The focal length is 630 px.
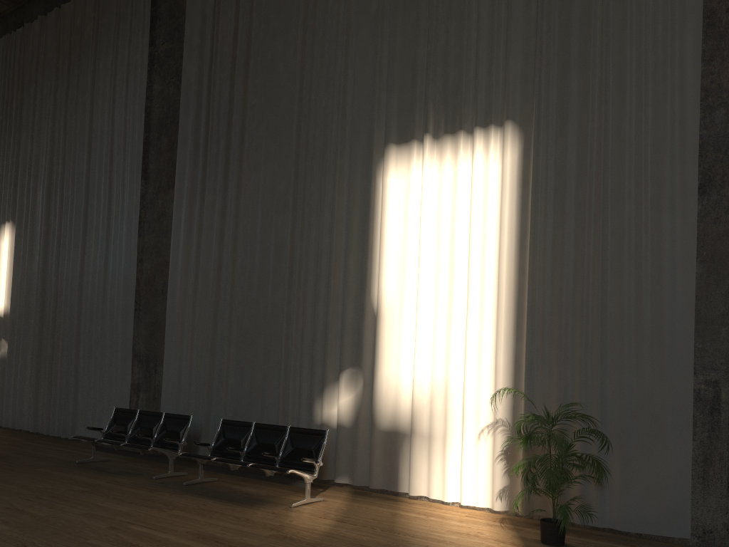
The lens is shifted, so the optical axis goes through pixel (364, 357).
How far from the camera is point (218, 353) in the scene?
9.64 m

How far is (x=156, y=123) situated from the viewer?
36.0 ft

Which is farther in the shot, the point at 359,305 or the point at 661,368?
the point at 359,305

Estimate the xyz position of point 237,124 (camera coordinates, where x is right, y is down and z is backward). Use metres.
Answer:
(-1.94, -3.55, -9.53)

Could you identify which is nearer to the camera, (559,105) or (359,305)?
(559,105)

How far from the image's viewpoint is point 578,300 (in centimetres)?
653

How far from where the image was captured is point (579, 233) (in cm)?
656

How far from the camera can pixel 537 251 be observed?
6.84m

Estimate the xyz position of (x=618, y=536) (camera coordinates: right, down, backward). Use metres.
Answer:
(2.54, 1.79, -6.26)

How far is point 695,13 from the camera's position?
20.0 ft

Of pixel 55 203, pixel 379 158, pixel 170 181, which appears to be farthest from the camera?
pixel 55 203

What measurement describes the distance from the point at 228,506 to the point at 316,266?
11.4ft

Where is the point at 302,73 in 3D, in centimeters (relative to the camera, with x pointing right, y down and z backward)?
(-88, -404, -888)

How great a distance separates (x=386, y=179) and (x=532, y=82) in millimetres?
2026

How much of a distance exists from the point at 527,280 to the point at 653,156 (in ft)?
5.59

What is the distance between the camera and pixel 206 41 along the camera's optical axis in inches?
396

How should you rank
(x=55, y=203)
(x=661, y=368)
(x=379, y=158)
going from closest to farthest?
(x=661, y=368), (x=379, y=158), (x=55, y=203)

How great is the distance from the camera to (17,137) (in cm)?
1332

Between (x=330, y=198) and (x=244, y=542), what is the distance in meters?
4.91

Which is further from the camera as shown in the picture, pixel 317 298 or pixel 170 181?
pixel 170 181

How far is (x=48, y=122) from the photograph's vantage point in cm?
1268

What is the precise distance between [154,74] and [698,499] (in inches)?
420

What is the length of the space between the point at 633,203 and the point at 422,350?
2775 mm
